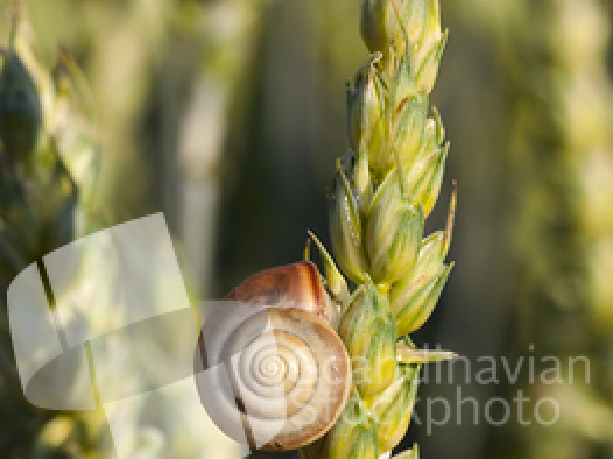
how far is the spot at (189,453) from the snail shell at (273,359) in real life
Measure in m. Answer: The distance from the snail shell at (273,359) to the spot at (189,453) is 0.055 metres.
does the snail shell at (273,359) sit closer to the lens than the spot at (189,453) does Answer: Yes
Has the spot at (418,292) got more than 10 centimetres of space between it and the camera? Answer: Yes
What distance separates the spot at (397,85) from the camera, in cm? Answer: The camera sees the spot at (397,85) at a depth of 12.6 centimetres.
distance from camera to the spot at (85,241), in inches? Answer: The estimated depth of the spot at (85,241) from the camera is 6.5 inches.
